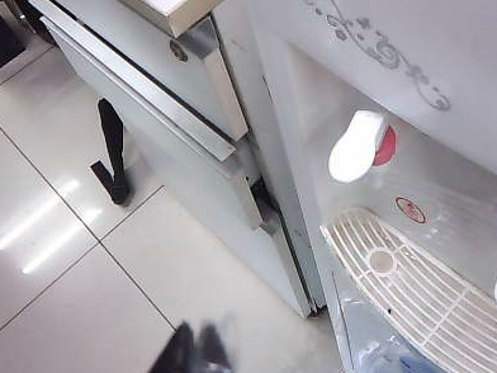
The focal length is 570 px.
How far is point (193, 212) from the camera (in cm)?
123.2
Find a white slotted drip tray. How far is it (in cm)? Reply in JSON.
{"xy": [455, 324], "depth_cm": 42.0}
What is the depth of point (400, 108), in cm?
26.1
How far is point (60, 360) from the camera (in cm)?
117.5
